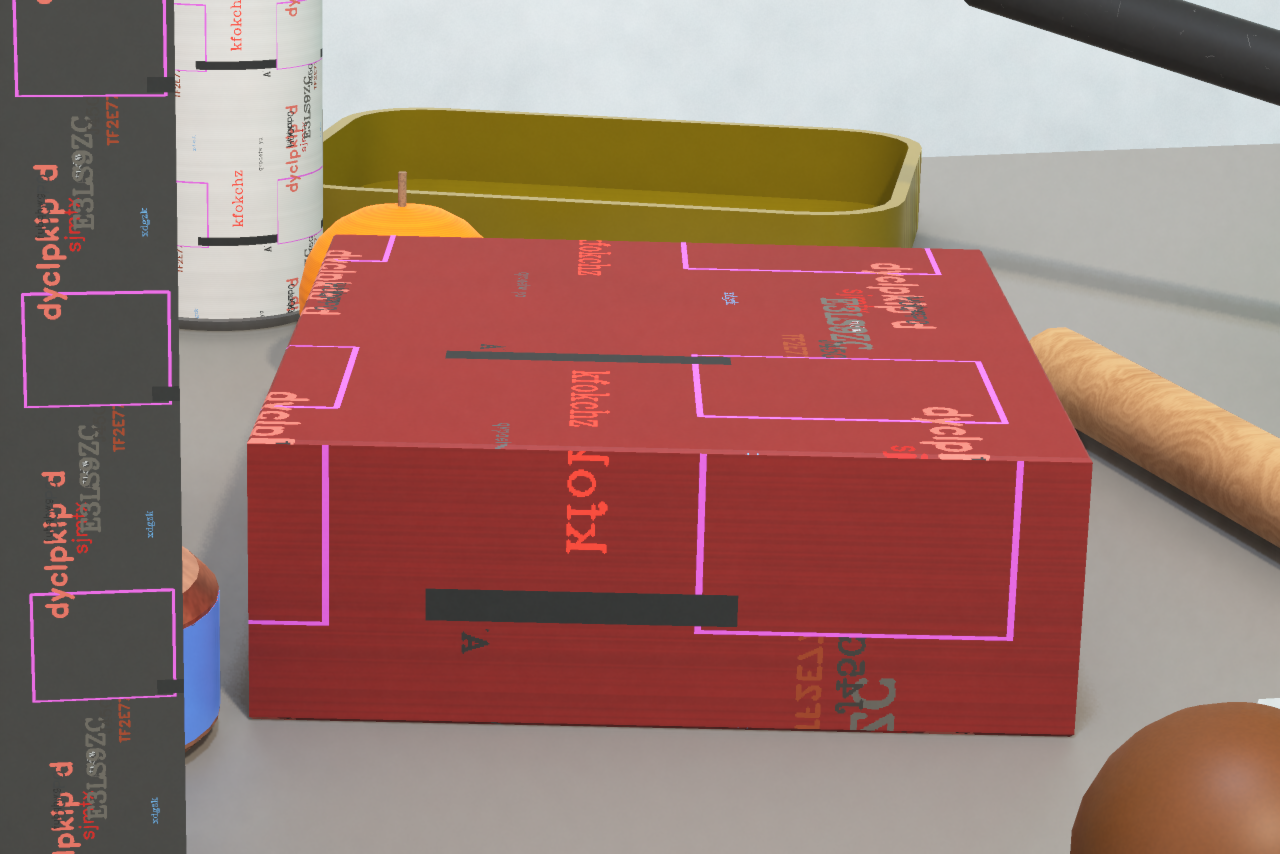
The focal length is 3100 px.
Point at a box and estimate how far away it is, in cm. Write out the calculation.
Location: (664, 493)
Edges: (247, 475), (1090, 493)
Span in the image = √((1090 - 247)² + (493 - 475)²) = 843 px
Actual span ≈ 17.7 cm
Depth = focal length · actual span / span in the image = 3100 · 17.7 / 843 = 65.1 cm
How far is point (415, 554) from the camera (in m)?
0.654
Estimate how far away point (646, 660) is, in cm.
66.0
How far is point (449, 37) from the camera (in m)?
1.359
